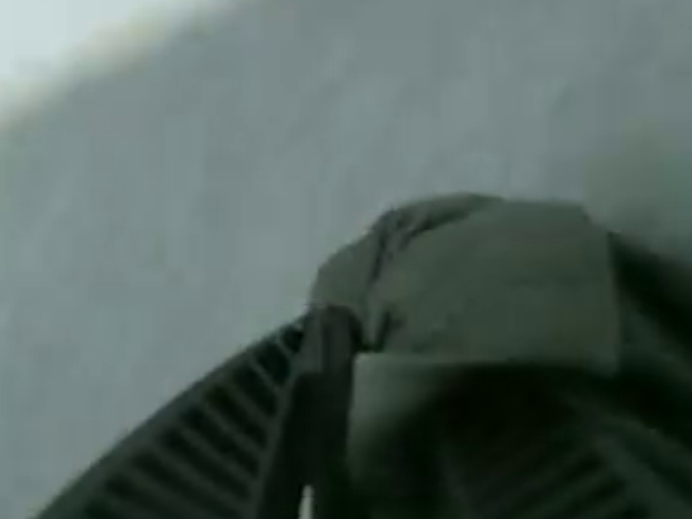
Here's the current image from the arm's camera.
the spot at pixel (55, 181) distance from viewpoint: 43 centimetres
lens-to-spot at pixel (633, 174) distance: 36 centimetres
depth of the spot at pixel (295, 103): 42 centimetres
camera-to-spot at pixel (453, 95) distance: 40 centimetres
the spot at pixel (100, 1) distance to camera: 47 centimetres
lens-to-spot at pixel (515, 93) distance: 39 centimetres
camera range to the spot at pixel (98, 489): 10 centimetres
